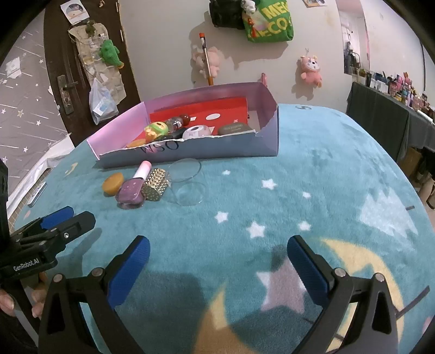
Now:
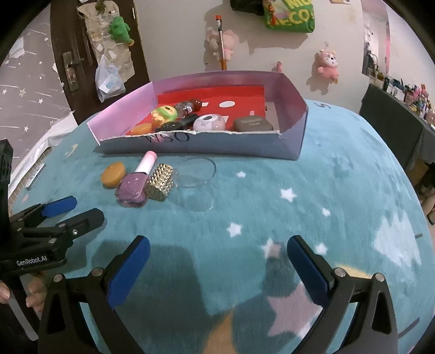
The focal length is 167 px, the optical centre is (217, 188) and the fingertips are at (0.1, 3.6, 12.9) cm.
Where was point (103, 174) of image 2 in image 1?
[103, 185]
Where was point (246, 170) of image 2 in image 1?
[231, 168]
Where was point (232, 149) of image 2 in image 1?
[217, 152]
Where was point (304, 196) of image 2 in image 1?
[284, 185]
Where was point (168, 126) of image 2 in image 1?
[161, 139]
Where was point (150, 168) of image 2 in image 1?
[146, 175]
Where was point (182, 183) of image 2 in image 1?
[174, 182]
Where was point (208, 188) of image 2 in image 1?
[197, 186]
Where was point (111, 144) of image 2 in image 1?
[110, 158]
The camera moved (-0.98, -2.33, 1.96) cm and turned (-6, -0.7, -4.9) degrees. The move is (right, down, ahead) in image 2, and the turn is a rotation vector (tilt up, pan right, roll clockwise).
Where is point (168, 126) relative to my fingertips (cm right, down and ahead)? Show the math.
Same point in image 1: (161, 139)
Lens distortion: small
With the camera's turn undone = (161, 139) rotated by (6, 0.7, 4.9) degrees = (166, 115)
Disparity in y = 115 − 126 = -11 px
Pixels from centre = 115 − 188 = -73 px
Depth = (focal length × move down − pixels from centre × move ahead) / disparity = (167 × (-2.33) − (-73) × 1.96) / (-11) = (-389.11 − (-143.08)) / (-11) = -246.03 / (-11) = 22.4 cm
Right of the camera ≈ -7.1 cm
Down from the camera ≈ -9.0 cm
Offset = (right, down, depth) − fingertips = (-7.1, -9.0, 22.4) − (0.1, 3.6, 12.9) = (-7.2, -12.6, 9.5) cm
If I closed now, would that point be between the fingertips? no
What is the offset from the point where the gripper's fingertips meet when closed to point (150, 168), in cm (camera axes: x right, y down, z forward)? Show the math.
Same point in image 1: (146, 175)
Lens distortion: small
With the camera's turn undone = (146, 175) rotated by (6, 0.7, 4.9) degrees = (149, 151)
Disparity in y = 151 − 168 = -17 px
Pixels from centre = 151 − 188 = -37 px
Depth = (focal length × move down − pixels from centre × move ahead) / disparity = (167 × (-2.33) − (-37) × 1.96) / (-17) = (-389.11 − (-72.52)) / (-17) = -316.59 / (-17) = 18.6 cm
Right of the camera ≈ -8.0 cm
Down from the camera ≈ -2.4 cm
Offset = (right, down, depth) − fingertips = (-8.0, -2.4, 18.6) − (0.1, 3.6, 12.9) = (-8.1, -6.0, 5.7) cm
If I closed now, would that point be between the fingertips? no
